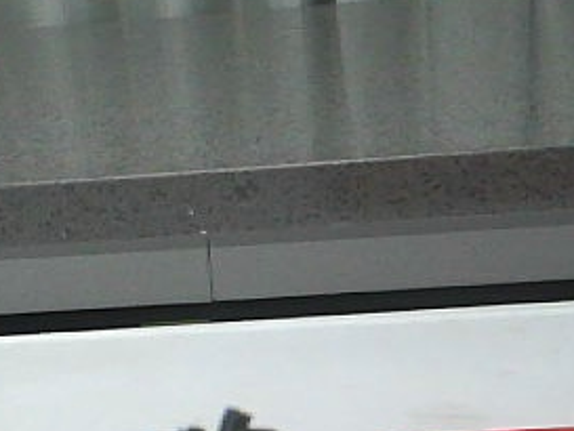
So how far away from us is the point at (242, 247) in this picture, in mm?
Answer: 622
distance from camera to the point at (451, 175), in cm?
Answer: 60
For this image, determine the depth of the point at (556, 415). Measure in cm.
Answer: 51
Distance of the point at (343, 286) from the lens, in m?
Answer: 0.64
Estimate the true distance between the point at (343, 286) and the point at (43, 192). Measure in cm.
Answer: 19
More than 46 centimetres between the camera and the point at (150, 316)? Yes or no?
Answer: yes
